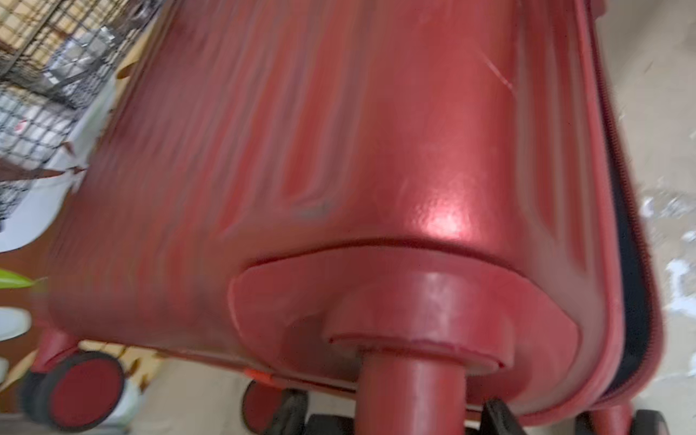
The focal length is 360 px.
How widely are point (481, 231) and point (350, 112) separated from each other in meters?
0.037

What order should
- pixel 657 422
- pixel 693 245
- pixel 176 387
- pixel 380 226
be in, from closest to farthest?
1. pixel 380 226
2. pixel 657 422
3. pixel 693 245
4. pixel 176 387

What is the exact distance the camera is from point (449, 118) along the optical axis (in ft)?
0.229

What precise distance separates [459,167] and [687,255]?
1.047 feet

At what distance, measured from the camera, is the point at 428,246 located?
2.30 inches

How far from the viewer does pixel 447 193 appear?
0.062 metres

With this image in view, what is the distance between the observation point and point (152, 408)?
1.866ft

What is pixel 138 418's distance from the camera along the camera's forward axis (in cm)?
57.9

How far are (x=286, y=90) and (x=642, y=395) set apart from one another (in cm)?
31.9

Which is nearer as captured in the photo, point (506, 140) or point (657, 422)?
point (506, 140)

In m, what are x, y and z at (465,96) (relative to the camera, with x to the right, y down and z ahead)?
(0.024, -0.023, 0.072)

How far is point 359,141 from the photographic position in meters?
0.073

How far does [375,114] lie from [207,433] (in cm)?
52.9

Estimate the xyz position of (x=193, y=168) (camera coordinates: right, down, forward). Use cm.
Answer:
(-4.6, -1.4, 11.7)

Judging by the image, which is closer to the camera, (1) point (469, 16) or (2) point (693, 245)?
(1) point (469, 16)

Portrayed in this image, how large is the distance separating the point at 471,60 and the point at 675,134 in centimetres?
35.0

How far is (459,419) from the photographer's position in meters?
0.062

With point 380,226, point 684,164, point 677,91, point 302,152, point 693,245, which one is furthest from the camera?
point 677,91

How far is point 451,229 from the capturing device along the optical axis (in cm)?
5.9

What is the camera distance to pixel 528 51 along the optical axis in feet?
0.284

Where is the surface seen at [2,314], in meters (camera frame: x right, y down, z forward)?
(-0.401, 0.106, 0.481)

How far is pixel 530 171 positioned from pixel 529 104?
0.059 feet

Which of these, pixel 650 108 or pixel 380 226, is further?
pixel 650 108
